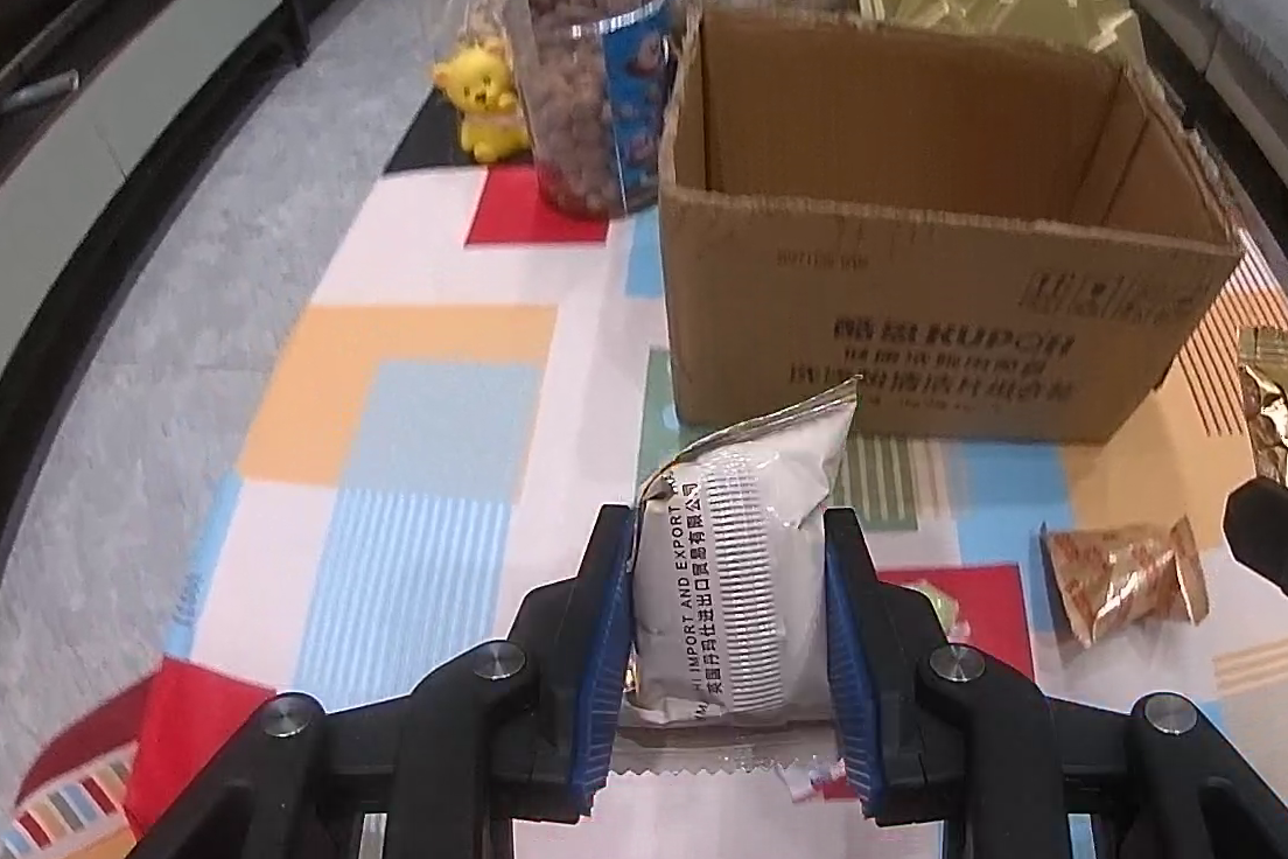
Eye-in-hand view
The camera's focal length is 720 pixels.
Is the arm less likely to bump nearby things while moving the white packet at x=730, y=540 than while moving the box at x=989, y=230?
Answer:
yes
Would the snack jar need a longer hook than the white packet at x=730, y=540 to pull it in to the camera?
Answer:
yes
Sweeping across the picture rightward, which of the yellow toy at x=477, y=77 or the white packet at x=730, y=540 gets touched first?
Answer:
the yellow toy
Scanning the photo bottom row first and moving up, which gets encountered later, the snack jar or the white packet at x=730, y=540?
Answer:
the snack jar
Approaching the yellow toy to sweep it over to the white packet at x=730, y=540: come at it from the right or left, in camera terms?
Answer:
left
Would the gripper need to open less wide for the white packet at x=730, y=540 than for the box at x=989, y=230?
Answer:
yes
